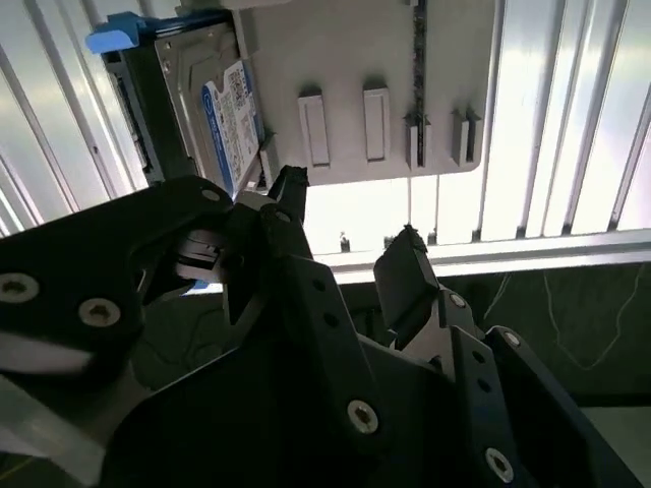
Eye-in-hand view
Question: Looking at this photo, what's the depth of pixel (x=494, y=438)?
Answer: approximately 71 millimeters

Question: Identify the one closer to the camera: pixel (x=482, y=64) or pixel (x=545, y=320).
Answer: pixel (x=482, y=64)

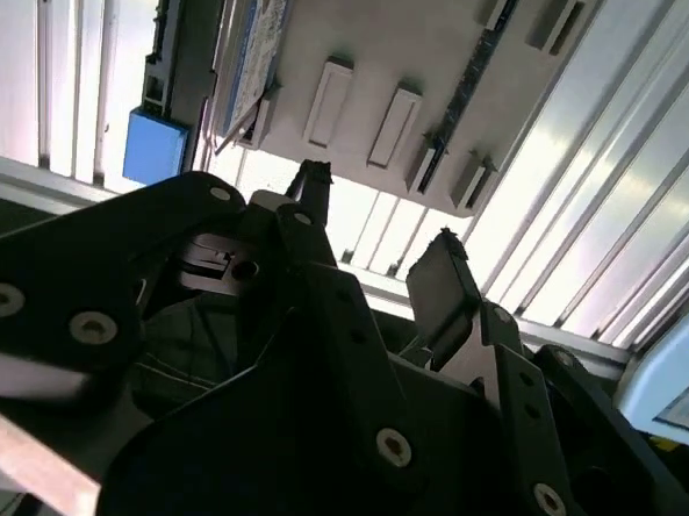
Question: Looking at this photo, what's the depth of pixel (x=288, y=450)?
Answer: approximately 67 millimeters

